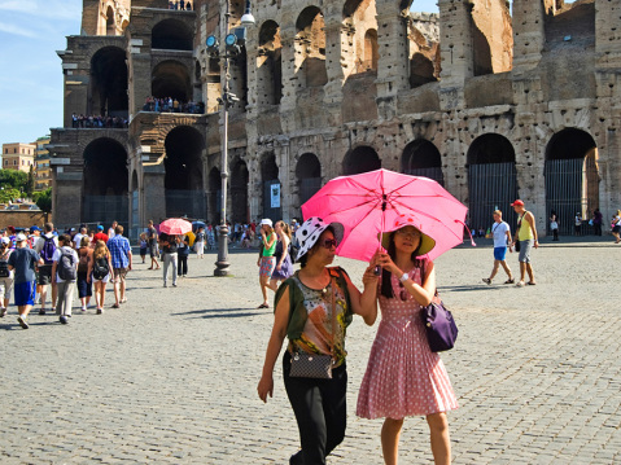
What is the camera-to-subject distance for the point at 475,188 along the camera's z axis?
2620cm

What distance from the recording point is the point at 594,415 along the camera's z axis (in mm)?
5061

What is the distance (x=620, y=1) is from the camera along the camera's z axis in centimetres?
2303

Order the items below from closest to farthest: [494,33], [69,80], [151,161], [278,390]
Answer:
[278,390] → [494,33] → [151,161] → [69,80]

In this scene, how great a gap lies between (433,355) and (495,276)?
37.3ft

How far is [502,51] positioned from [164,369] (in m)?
25.8

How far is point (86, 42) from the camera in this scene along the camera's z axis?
42.8 meters

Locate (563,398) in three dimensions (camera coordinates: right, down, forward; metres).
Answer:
(1.98, 1.30, 5.52)

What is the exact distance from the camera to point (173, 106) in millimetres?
38003

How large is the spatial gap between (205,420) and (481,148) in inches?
949

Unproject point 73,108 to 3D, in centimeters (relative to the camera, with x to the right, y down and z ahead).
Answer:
(-1400, -735, 4241)

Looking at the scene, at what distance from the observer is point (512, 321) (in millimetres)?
9094

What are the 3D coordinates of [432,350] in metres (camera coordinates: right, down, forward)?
(0.64, 0.62, 3.73)

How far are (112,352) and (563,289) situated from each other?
303 inches

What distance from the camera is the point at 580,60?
23.7 meters

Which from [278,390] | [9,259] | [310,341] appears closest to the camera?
[310,341]

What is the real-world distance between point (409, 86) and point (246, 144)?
378 inches

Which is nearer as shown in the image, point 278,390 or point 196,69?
point 278,390

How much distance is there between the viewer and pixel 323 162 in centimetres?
3040

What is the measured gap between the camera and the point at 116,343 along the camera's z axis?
8.76 m

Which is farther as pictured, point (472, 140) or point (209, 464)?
point (472, 140)

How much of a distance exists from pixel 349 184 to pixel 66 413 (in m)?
3.14

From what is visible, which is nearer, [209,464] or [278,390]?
[209,464]
